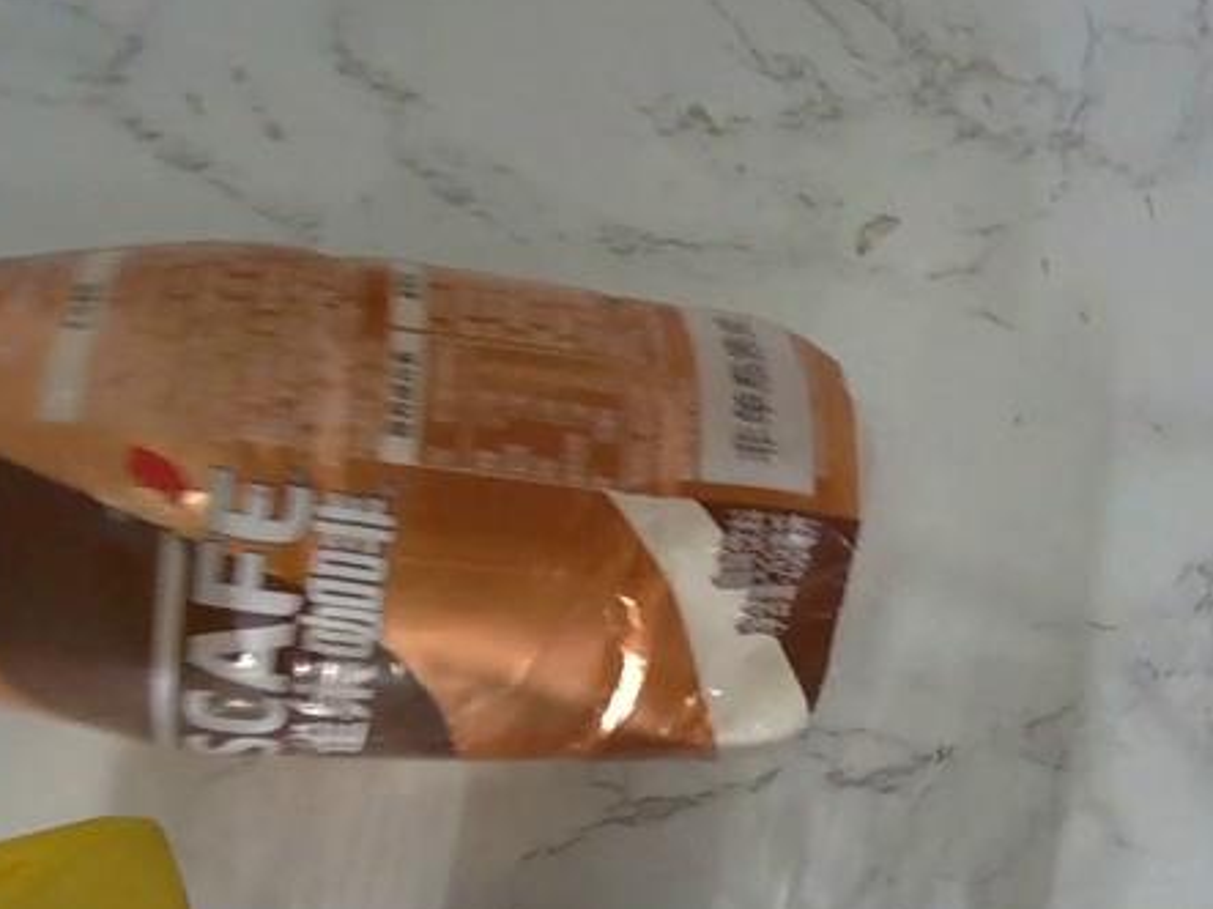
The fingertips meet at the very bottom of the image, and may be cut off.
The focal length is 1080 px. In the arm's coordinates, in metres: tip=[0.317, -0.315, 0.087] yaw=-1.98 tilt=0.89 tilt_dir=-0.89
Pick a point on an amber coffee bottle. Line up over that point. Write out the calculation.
Amber coffee bottle: pixel (360, 513)
Going straight down, the gripper lands at: (472, 855)
Offset right in the image ~ -0.031 m
Offset up in the image ~ 0.033 m
Image right, in the arm's axes = (cos(yaw), sin(yaw)) = (cos(-1.98), sin(-1.98)) = (-0.398, -0.917)
Image up, in the arm's axes = (-sin(yaw), cos(yaw)) = (0.917, -0.398)
Move = offset right * image right + offset up * image up = -0.031 * (-0.398, -0.917) + 0.033 * (0.917, -0.398) = (0.043, 0.015) m
Target = tip + move = (0.317, -0.315) + (0.043, 0.015) = (0.360, -0.300) m
Distance to move = sqrt(0.043**2 + 0.015**2) = 0.046 m
Lined up already (within 0.02 m)? 0.046 >= 0.02, so no
